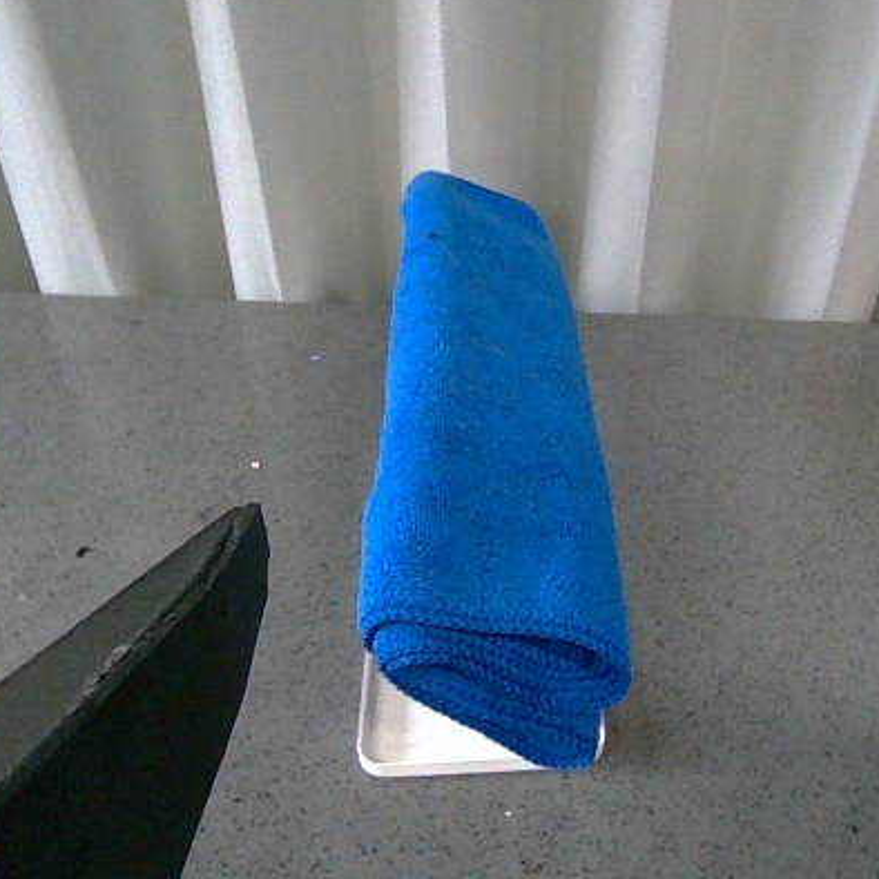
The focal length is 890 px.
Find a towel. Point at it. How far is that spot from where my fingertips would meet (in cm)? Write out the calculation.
Where the fingertips would meet: at (617, 544), depth ≈ 10.2 cm
Towel: at (491, 456), depth ≈ 34.7 cm
Ahead = object depth - fingertip depth = 34.7 - 10.2 = 24.5 cm
Right of the fingertips ≈ -2.8 cm
Down from the fingertips ≈ 1.7 cm
Distance = √(ahead² + right² + down²) = √(24.5² + (-2.8)² + 1.7²) = 24.7 cm
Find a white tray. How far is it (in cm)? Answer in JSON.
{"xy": [395, 741], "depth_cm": 38.6}
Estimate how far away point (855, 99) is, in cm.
63.4
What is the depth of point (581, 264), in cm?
72.6
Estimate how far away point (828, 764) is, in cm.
38.8
